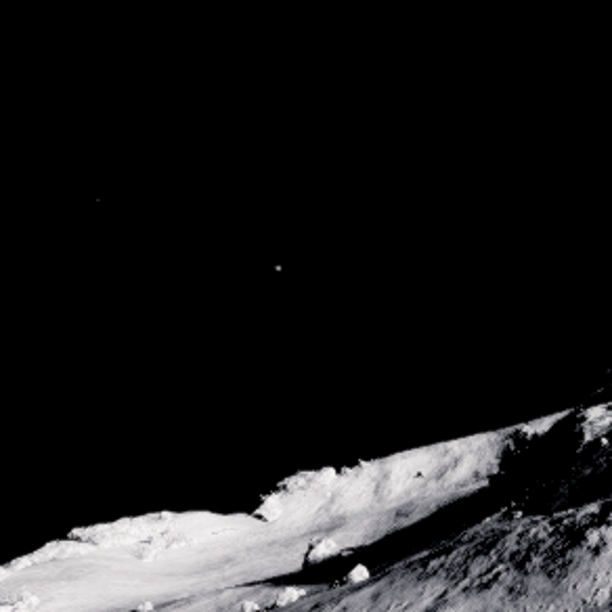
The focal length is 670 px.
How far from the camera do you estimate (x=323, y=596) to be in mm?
35755

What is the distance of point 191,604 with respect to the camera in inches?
2862

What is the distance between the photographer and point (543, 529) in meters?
26.5

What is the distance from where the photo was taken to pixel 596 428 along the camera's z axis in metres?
52.5

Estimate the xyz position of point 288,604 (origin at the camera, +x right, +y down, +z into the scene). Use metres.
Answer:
(-1.10, 19.03, 39.94)

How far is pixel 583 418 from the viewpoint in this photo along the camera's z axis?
54.6 metres

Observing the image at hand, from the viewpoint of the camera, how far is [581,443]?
5129cm

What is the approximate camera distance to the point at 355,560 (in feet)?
235

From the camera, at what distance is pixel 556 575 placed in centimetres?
2063

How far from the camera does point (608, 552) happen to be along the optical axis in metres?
20.7
